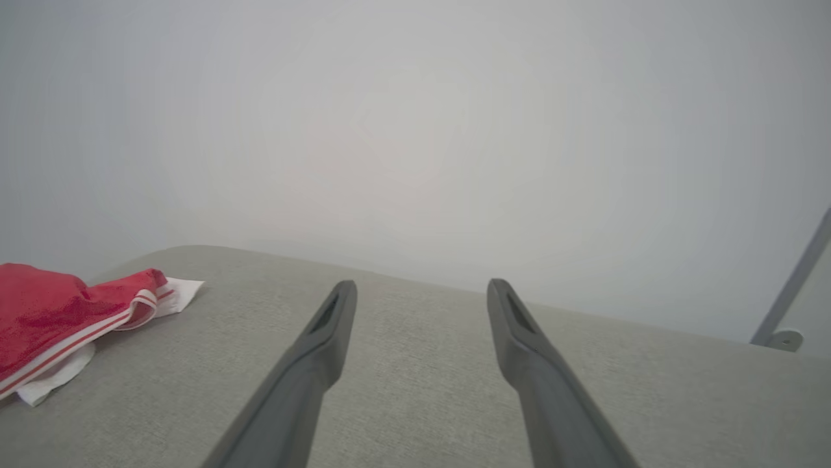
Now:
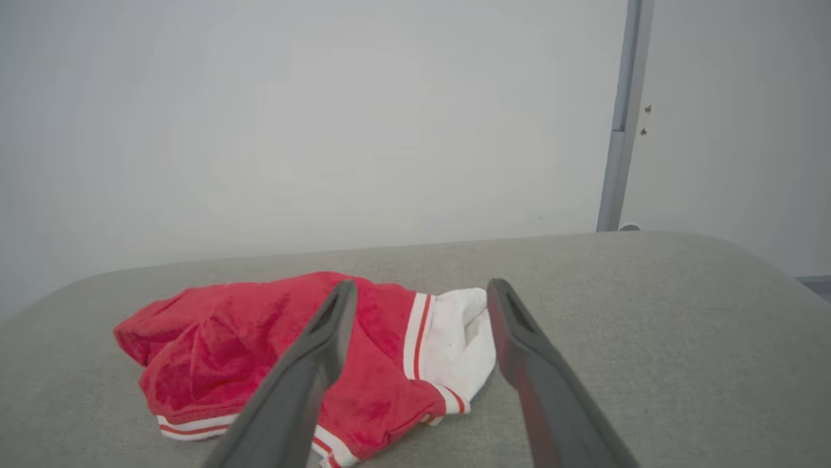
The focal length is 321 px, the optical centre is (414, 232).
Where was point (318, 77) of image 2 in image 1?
[460, 89]
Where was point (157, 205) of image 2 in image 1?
[259, 188]
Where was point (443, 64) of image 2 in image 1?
[619, 98]
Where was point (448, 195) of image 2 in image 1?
[575, 251]
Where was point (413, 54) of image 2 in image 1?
[583, 81]
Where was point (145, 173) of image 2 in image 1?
[255, 155]
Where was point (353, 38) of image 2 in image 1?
[514, 51]
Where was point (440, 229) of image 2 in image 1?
[552, 285]
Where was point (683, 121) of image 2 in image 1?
out of view
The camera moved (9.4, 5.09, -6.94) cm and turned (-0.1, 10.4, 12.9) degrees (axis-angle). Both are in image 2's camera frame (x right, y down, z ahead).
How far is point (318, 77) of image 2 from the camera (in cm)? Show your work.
In image 1: (460, 89)
Lens distortion: small
Without the rotation = (460, 89) rotated by (0.1, -10.4, -12.9) degrees = (369, 88)
Shift in x = 369 − 318 = 51 px
Pixels from centre = 369 − 414 = -45 px
Depth = (focal length × move right − pixels from centre × move ahead) / shift = (321 × 9.4 − (-45) × (-6.94)) / 51 = (3017.4 − 312.3) / 51 = 2705.1 / 51 = 53.0 cm
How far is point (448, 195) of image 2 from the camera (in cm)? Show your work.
In image 1: (575, 251)
Lens distortion: small
Without the rotation = (575, 251) rotated by (0.1, -10.4, -12.9) degrees = (508, 221)
Shift in x = 508 − 448 = 60 px
Pixels from centre = 508 − 414 = 94 px
Depth = (focal length × move right − pixels from centre × move ahead) / shift = (321 × 9.4 − 94 × (-6.94)) / 60 = (3017.4 − (-652.36)) / 60 = 3669.76 / 60 = 61.2 cm
